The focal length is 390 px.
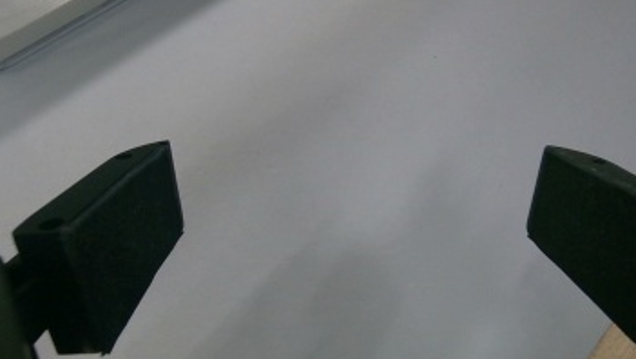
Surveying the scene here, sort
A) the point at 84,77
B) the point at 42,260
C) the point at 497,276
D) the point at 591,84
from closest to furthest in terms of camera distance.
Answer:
the point at 42,260
the point at 497,276
the point at 591,84
the point at 84,77

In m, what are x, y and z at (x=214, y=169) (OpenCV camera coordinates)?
(-0.042, -0.004, 0.163)

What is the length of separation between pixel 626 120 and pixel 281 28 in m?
0.163

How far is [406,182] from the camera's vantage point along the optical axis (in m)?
0.154

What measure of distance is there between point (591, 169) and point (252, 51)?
0.523 feet

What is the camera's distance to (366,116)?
17.0 centimetres

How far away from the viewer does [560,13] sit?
192 millimetres

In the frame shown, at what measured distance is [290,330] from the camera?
13.1 cm

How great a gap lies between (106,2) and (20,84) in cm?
6.1

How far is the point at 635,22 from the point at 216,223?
0.219m

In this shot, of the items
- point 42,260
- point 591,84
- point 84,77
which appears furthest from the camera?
point 84,77

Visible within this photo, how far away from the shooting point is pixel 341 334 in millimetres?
129

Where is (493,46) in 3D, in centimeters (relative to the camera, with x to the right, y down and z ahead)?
(8.5, -6.4, 18.5)

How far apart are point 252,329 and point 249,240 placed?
0.103ft

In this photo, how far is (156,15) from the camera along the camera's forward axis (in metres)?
0.214

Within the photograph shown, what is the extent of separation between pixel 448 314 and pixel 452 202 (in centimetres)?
4.1

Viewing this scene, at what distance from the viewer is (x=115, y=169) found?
0.266 ft

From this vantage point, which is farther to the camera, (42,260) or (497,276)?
(497,276)

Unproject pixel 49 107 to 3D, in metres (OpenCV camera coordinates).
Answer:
(-0.127, -0.034, 0.188)

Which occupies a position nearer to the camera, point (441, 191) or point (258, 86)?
point (441, 191)

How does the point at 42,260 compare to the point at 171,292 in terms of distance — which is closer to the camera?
the point at 42,260

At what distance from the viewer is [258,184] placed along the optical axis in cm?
15.9

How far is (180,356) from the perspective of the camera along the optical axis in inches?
5.12
